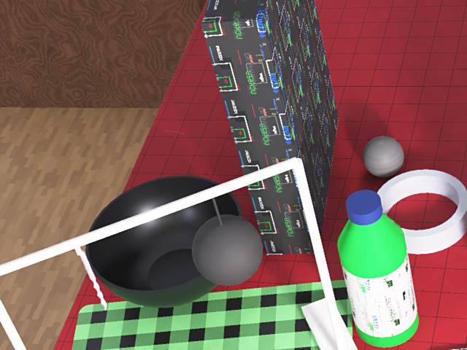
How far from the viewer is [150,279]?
123.3 centimetres

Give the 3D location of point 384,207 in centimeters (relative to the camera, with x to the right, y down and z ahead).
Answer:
(15.2, 3.3, 122.4)

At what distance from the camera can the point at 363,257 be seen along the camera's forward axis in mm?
1039

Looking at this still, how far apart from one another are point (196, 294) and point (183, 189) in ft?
0.460

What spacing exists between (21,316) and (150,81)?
585 millimetres

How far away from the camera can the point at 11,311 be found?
222.2 cm

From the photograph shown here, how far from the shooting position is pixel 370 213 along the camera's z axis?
101.7 cm

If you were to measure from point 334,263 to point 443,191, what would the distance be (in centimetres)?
13.7

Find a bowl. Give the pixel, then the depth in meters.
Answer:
(156, 243), 1.263 meters

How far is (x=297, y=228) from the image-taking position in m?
1.195

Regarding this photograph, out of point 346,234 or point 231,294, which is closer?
point 346,234

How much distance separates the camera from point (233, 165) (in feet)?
4.398

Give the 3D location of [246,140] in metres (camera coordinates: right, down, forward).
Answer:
(0.012, -0.032, 1.122)

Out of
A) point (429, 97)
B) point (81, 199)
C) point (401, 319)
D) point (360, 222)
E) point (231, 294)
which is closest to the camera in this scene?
point (360, 222)

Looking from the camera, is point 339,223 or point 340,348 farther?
point 339,223

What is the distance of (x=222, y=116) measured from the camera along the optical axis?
1.406 meters

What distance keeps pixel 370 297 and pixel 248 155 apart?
17.8cm

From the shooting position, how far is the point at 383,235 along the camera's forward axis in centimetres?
103.5

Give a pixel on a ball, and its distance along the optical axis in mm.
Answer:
[383,156], 1246 mm
